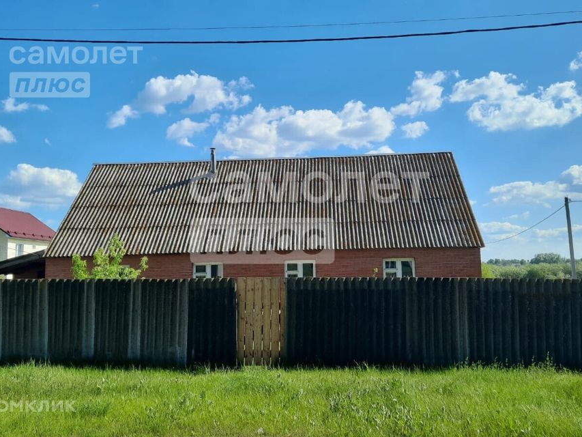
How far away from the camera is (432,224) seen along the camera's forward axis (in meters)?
15.0

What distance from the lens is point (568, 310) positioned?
25.2ft

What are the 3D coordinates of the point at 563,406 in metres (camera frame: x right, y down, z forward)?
(3.07, 2.11, 5.10)

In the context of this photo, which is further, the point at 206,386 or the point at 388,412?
the point at 206,386

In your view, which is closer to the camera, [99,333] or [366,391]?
[366,391]

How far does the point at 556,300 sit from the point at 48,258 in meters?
14.9

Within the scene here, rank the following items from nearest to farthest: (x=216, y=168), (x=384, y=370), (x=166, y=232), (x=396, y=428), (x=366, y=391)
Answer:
(x=396, y=428), (x=366, y=391), (x=384, y=370), (x=166, y=232), (x=216, y=168)

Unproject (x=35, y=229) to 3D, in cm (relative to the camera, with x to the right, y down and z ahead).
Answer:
(-2353, 98, 4307)

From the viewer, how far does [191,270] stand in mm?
15192

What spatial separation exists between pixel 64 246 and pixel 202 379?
11.1 metres

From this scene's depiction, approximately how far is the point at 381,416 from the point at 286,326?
11.2ft

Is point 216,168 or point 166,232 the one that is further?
point 216,168

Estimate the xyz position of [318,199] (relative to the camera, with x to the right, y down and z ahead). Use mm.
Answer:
(1001, -709, 16823)

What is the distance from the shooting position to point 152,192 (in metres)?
18.1

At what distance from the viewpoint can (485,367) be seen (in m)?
7.61

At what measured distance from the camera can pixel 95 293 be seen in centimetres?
858

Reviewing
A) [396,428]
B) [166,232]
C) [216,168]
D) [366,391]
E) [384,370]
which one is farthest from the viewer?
[216,168]

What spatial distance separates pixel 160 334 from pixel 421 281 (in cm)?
471

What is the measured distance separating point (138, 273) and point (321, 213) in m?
6.82

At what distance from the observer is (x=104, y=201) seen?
58.3ft

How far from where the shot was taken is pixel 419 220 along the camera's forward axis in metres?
15.2

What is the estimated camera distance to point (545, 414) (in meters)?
4.78

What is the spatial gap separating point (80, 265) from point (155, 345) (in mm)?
3796
